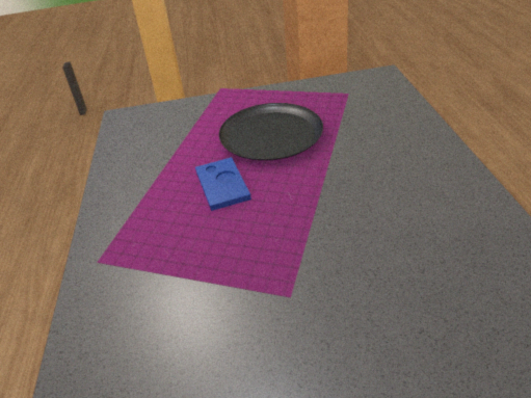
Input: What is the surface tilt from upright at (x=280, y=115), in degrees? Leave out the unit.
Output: 88
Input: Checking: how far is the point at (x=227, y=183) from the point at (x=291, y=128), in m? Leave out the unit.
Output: 0.17
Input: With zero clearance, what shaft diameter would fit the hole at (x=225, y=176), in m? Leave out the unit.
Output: 0.03
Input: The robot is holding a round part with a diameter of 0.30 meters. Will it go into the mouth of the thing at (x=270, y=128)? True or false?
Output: false
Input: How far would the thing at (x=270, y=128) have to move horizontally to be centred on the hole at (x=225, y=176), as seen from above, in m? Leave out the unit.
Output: 0.13
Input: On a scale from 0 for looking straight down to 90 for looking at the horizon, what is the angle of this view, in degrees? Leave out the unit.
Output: 50
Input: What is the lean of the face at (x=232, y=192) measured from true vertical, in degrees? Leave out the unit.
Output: 89
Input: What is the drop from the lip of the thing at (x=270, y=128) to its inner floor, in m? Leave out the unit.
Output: 0.01
